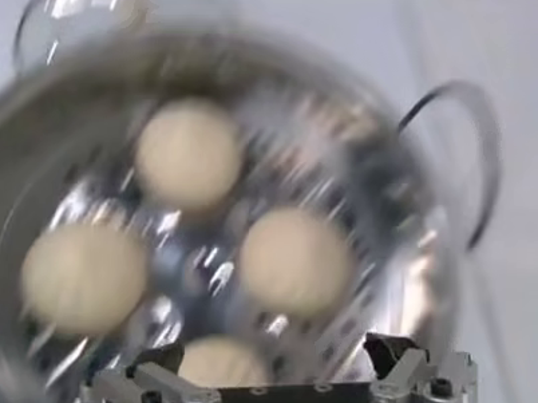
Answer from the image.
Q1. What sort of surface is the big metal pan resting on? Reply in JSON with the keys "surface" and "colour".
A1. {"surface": "flat, smooth surface", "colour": "pale grey or white"}

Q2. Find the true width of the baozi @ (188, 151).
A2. 3.0 inches

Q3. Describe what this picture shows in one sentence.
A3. A blurry view from above a gripper shows four round, pale, bun-like items in a shiny metal steamer or pan with loop handles.

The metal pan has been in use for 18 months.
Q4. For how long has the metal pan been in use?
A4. 18 months

